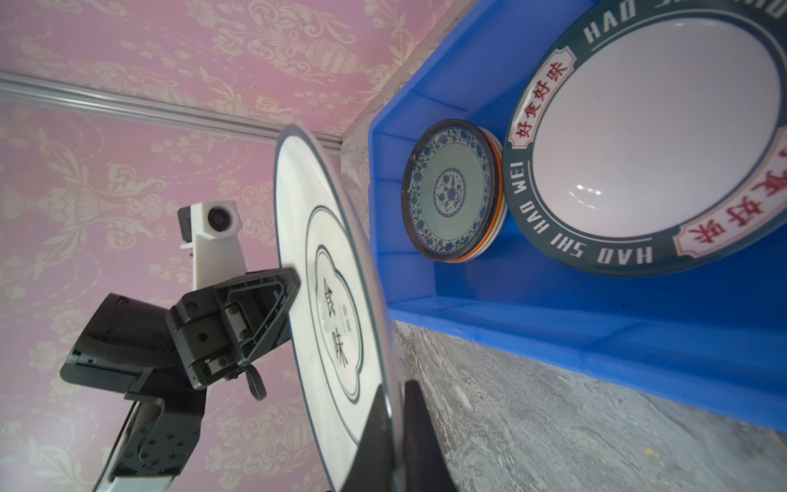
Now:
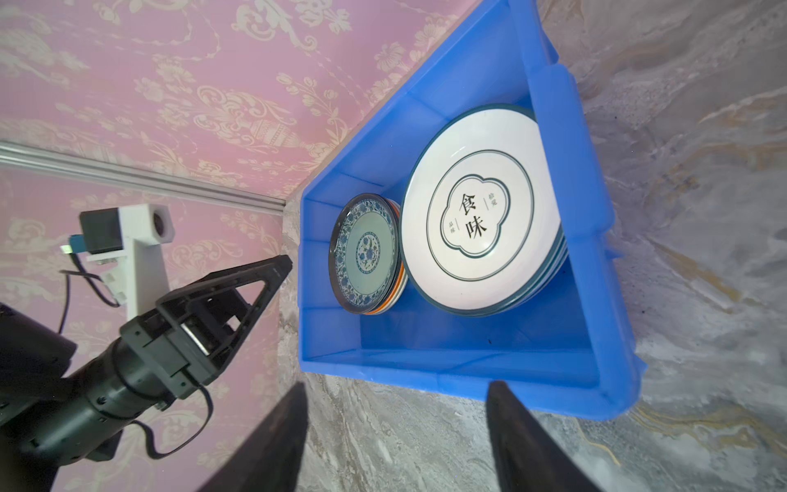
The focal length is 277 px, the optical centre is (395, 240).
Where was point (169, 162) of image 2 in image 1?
[229, 101]
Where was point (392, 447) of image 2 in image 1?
[473, 395]
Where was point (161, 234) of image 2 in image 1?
moved
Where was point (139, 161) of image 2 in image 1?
[202, 101]
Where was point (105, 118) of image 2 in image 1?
[165, 54]
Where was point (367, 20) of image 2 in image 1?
out of view
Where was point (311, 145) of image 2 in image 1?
[371, 68]
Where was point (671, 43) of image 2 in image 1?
out of view
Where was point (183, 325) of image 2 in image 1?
moved
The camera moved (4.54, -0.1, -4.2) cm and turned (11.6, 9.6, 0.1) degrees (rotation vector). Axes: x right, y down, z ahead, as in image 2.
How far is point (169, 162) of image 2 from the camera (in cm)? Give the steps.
Same point in image 1: (229, 101)
Lens distortion: small, but non-square pixels can throw off triangulation
Depth ≈ 64.7 cm
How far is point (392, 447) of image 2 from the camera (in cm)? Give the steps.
Same point in image 1: (473, 395)
Lens distortion: small, but non-square pixels can throw off triangulation
Depth ≈ 35.5 cm
